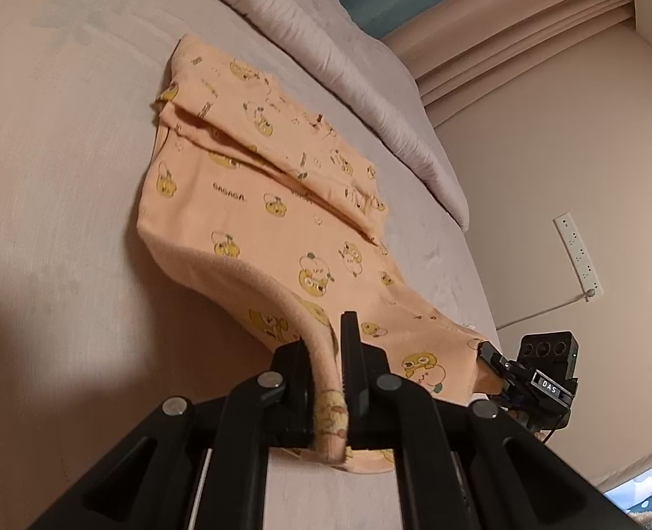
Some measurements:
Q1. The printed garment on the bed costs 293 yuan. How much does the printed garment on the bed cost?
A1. The printed garment costs 293 yuan.

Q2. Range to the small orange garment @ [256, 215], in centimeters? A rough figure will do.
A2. about 26cm

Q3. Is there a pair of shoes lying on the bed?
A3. No, there are no shoes on the bed.

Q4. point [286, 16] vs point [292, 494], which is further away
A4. point [286, 16]

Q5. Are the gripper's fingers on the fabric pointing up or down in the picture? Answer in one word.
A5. Up

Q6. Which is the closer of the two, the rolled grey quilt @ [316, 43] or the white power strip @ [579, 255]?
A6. the rolled grey quilt

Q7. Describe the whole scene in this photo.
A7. A black two-fingered gripper reaches over a bed and holds part of a peach garment printed with small cartoon characters. Pale bedding is bunched up behind it, and a white power strip is mounted on the beige wall to the right.

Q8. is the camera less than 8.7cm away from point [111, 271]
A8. no

